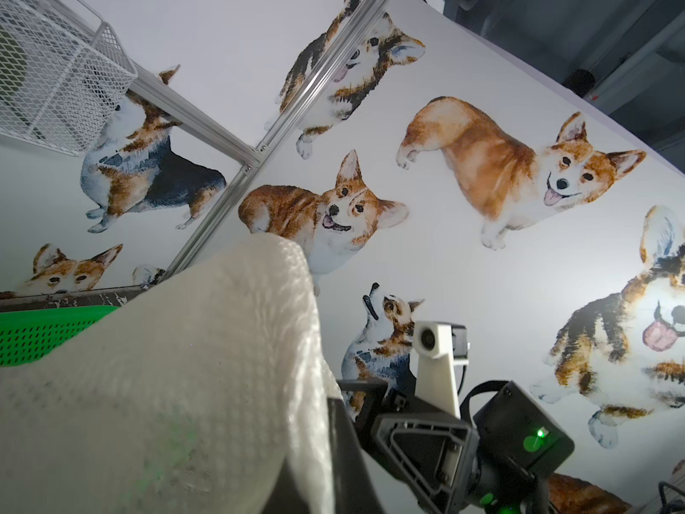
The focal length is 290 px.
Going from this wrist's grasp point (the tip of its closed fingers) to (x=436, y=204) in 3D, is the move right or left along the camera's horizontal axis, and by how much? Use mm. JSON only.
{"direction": "right", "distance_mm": 214}

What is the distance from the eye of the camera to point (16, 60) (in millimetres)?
213

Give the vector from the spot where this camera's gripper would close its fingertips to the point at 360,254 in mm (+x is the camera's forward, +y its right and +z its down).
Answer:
(596, 45, -56)

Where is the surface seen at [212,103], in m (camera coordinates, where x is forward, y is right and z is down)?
(0.530, -0.251, -0.276)

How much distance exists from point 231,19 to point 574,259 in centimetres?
74.7

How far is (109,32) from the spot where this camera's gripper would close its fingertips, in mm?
456

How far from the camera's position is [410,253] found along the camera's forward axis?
66.7 centimetres

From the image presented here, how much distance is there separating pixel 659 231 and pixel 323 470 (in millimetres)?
768

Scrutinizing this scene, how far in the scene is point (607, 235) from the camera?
57.9cm

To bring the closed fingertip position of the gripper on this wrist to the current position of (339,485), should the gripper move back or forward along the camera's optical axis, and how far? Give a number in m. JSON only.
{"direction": "back", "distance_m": 0.034}

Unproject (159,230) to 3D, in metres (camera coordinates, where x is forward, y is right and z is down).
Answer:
(0.650, -0.431, -0.059)

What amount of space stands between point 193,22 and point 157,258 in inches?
20.08

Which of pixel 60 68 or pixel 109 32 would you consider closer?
pixel 60 68

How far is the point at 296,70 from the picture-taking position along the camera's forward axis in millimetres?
646

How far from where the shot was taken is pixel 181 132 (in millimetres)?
524

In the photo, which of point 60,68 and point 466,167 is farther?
point 466,167

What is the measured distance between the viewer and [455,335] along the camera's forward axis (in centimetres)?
31.1

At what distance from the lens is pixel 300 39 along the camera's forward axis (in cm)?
59.3

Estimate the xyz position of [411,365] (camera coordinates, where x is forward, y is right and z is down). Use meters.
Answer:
(0.665, 0.152, 0.229)

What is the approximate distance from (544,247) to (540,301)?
102 mm

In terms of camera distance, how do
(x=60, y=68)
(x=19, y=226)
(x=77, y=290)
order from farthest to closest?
(x=77, y=290)
(x=19, y=226)
(x=60, y=68)

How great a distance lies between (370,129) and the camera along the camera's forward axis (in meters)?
0.69

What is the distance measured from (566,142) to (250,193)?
711mm

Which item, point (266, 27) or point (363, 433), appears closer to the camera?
point (363, 433)

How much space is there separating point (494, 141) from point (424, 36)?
280mm

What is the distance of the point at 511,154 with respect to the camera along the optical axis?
620mm

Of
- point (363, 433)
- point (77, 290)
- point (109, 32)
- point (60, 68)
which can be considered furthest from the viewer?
point (77, 290)
